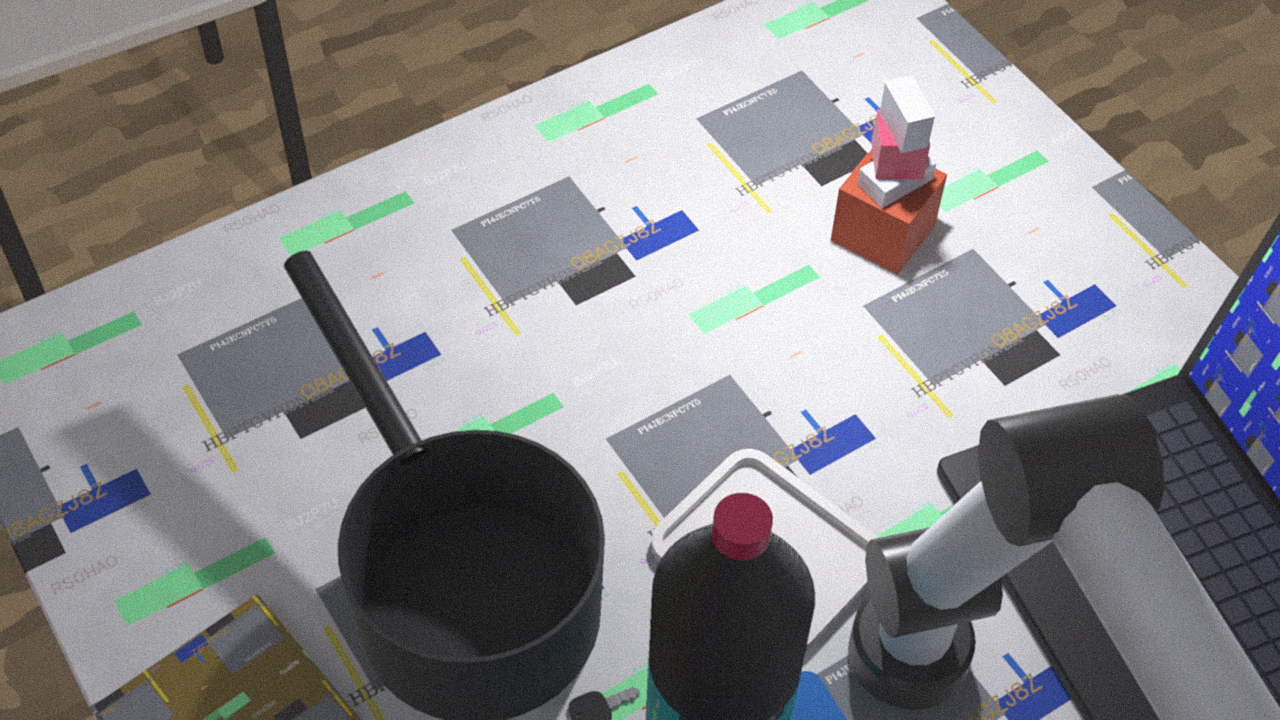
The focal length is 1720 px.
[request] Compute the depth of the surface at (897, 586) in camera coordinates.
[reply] approx. 1.03m
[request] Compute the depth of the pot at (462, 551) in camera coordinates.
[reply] approx. 1.19m
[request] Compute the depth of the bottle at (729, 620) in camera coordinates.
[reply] approx. 0.88m
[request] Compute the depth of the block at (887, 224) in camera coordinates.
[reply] approx. 1.32m
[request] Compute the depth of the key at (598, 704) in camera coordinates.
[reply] approx. 1.13m
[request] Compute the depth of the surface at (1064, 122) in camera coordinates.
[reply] approx. 1.45m
